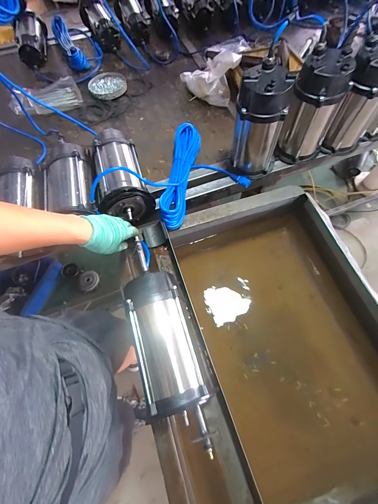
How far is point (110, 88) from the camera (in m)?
0.921
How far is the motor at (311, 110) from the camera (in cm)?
66.0
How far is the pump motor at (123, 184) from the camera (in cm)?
66.6
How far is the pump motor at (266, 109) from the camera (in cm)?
64.4
